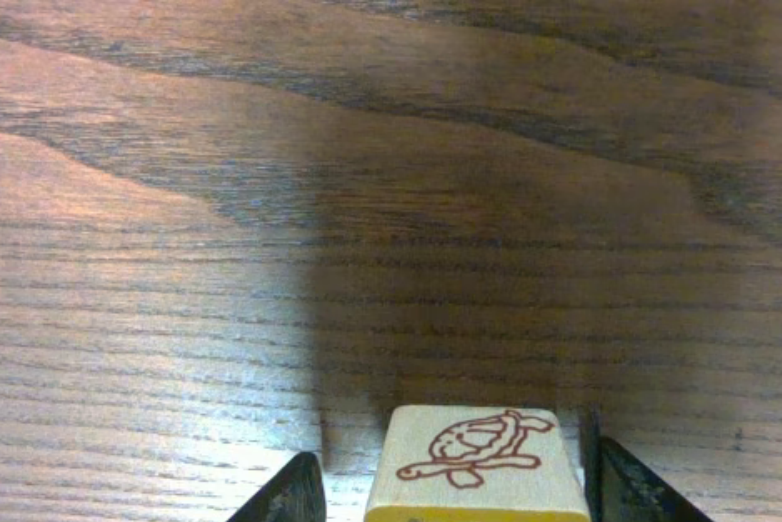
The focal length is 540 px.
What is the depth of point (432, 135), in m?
0.088
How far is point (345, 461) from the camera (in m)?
0.102
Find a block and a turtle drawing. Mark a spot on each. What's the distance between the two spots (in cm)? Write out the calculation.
Block: pixel (476, 519), depth ~ 7.1 cm
Turtle drawing: pixel (476, 444), depth ~ 8.5 cm
Gap across the image ~ 0.6 cm
Depth gap = 8.5 - 7.1 = 1.4 cm
Straight-line distance = sqrt(gap across the image**2 + depth gap**2) = sqrt(0.6**2 + 1.4**2) = 1.5 cm
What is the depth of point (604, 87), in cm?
8.5
